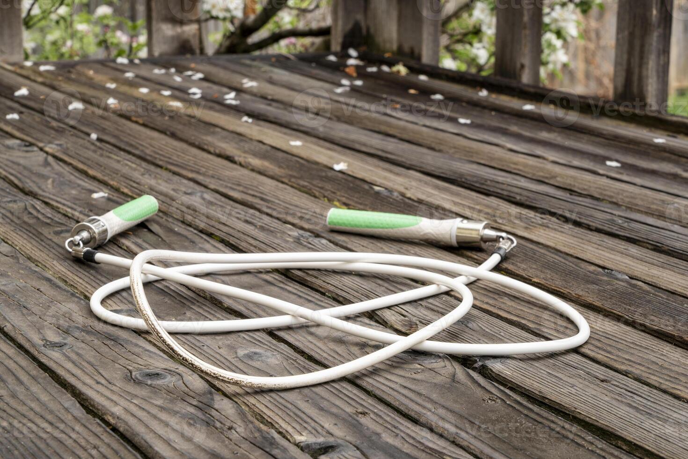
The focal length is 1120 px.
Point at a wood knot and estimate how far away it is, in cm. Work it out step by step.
Position in the image: (151, 376)
Opposite edges: (131, 375), (173, 377)
Size in the image = √((173 − 131)² + (377 − 375)²) = 42 px
Real size ≈ 3.2 cm
Distance = focal length × real size ÷ size in the image = 1120 × 3.2 ÷ 42 = 85.3 cm
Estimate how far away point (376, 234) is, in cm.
113.5
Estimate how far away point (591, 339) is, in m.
0.934
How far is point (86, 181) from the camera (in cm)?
128.5
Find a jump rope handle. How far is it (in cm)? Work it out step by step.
Position in the image: (413, 227)
Opposite edges: (326, 218), (507, 237)
Size in the image = √((507 − 326)² + (237 − 218)²) = 182 px
Real size ≈ 18.0 cm
Distance = focal length × real size ÷ size in the image = 1120 × 18.0 ÷ 182 = 110.8 cm
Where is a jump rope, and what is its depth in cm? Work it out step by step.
Position in the image: (316, 261)
Opposite edges: (64, 244), (589, 327)
Size in the image = √((589 − 64)² + (327 − 244)²) = 532 px
Real size ≈ 47.3 cm
Distance = focal length × real size ÷ size in the image = 1120 × 47.3 ÷ 532 = 99.6 cm
